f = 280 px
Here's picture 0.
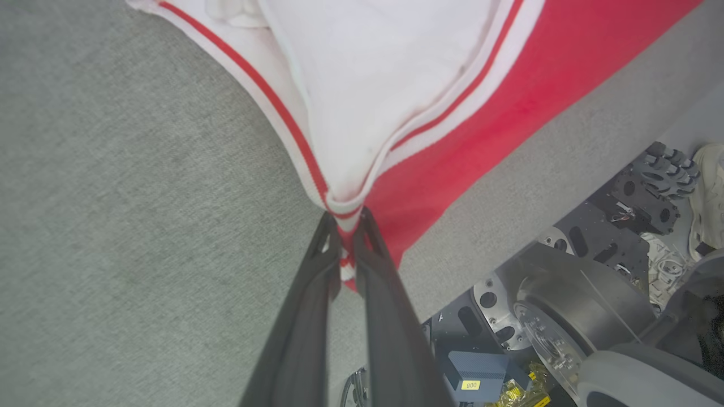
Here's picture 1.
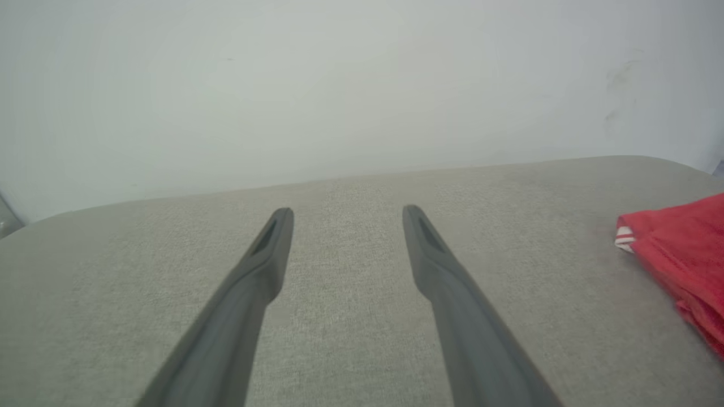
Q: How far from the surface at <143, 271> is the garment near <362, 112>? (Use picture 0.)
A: about 13.6 cm
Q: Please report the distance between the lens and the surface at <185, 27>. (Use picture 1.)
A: about 46.2 cm
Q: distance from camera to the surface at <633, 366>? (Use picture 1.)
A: about 17.3 cm
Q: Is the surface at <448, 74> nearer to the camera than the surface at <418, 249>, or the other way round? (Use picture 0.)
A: the surface at <448, 74>
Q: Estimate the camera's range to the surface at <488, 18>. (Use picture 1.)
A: about 52.2 cm
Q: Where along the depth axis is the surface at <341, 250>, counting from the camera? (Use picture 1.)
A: about 27.4 cm
